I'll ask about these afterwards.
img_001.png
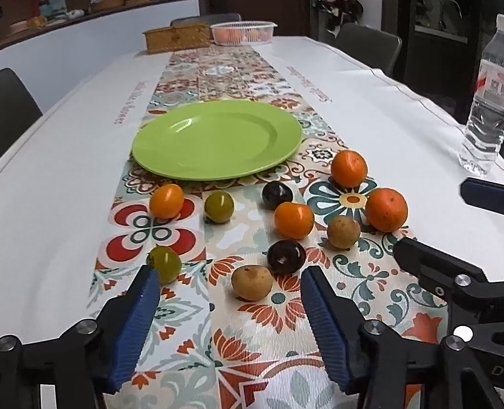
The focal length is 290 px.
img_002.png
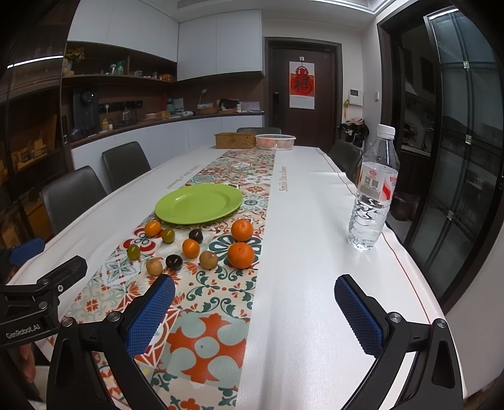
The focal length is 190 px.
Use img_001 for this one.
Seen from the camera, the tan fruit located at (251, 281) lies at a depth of 7.4 inches.
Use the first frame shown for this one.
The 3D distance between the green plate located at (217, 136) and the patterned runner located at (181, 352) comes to 11.2 inches.
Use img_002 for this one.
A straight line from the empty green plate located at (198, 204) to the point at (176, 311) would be 11.9 inches long.
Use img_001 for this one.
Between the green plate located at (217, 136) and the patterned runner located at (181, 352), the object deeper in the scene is the green plate.
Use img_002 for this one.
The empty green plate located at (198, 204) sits 18.7 inches from the camera.
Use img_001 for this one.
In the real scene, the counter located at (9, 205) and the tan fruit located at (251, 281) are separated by 13.3 inches, point to point.
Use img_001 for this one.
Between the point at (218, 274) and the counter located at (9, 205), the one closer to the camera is the point at (218, 274).
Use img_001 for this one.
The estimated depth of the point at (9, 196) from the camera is 12.0 inches.
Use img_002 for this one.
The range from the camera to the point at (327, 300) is 9.2 inches.
